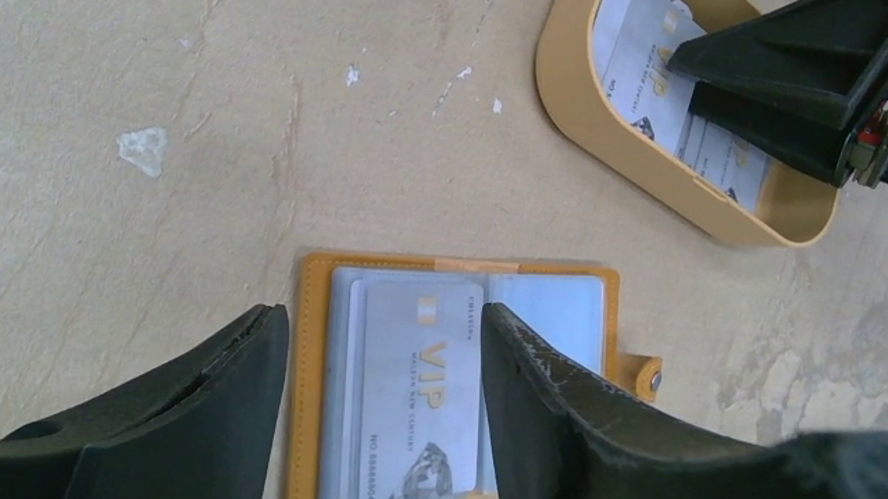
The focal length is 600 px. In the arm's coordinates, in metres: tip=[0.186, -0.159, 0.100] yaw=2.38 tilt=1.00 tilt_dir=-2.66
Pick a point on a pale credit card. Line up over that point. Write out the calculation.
Pale credit card: pixel (423, 350)
Going straight down, the gripper lands at: (284, 301)
Offset right in the picture ≈ 0.052 m
Offset up in the picture ≈ -0.020 m
Picture right, in the arm's axes = (cos(yaw), sin(yaw)) = (cos(2.38), sin(2.38)) = (-0.724, 0.690)
Picture up, in the arm's axes = (-sin(yaw), cos(yaw)) = (-0.690, -0.724)
Move = offset right * picture right + offset up * picture up = 0.052 * (-0.724, 0.690) + (-0.020) * (-0.690, -0.724) = (-0.024, 0.050) m
Goal = tip + move = (0.186, -0.159) + (-0.024, 0.050) = (0.162, -0.109) m
Length of the move = sqrt((-0.024)^2 + 0.050^2) = 0.055 m
Lined up before the move (within 0.02 m)? 0.055 >= 0.02, so no
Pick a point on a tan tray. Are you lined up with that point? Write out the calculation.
Tan tray: pixel (795, 210)
Going straight down, the gripper lands at: (284, 301)
Offset right in the picture ≈ 0.283 m
Offset up in the picture ≈ 0.046 m
Picture right, in the arm's axes = (cos(yaw), sin(yaw)) = (cos(2.38), sin(2.38)) = (-0.724, 0.690)
Picture up, in the arm's axes = (-sin(yaw), cos(yaw)) = (-0.690, -0.724)
Move = offset right * picture right + offset up * picture up = 0.283 * (-0.724, 0.690) + 0.046 * (-0.690, -0.724) = (-0.237, 0.162) m
Goal = tip + move = (0.186, -0.159) + (-0.237, 0.162) = (-0.051, 0.003) m
Length of the move = sqrt((-0.237)^2 + 0.162^2) = 0.287 m
Lined up (within 0.02 m)? 0.287 >= 0.02, so no
